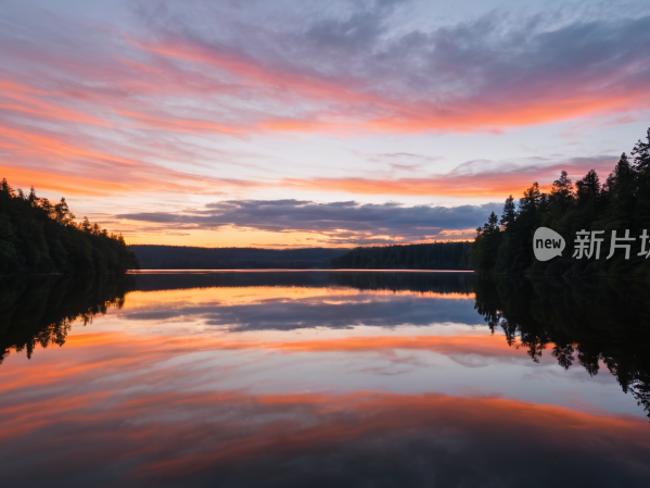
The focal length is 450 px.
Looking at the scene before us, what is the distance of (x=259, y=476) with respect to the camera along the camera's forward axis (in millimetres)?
5367

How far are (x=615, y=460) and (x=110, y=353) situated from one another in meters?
12.4

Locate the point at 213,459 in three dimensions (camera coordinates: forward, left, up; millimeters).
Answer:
(5870, 1452, -2810)

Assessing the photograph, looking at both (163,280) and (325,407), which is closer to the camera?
(325,407)

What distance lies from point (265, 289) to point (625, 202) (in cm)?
6179

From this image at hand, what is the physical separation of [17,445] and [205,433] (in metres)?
2.59

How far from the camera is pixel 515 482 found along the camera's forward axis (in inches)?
206

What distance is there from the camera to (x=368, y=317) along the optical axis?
21406 mm

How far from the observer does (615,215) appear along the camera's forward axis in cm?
7211

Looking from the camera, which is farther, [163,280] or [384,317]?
[163,280]

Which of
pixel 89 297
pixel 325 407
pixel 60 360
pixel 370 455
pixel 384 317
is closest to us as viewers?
pixel 370 455

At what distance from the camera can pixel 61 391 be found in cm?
921

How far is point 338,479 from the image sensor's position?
17.3 ft

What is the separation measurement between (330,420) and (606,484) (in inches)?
153

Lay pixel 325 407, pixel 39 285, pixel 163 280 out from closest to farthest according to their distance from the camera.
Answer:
1. pixel 325 407
2. pixel 39 285
3. pixel 163 280

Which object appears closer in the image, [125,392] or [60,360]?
[125,392]

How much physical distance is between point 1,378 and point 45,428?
4149 mm

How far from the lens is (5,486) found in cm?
530

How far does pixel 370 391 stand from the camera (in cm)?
893

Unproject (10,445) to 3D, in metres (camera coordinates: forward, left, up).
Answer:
(6.49, 4.47, -2.86)

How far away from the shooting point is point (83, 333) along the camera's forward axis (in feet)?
54.9

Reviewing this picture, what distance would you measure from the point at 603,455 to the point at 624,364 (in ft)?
21.3

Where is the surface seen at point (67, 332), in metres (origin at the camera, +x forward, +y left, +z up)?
(16.89, 9.53, -3.28)
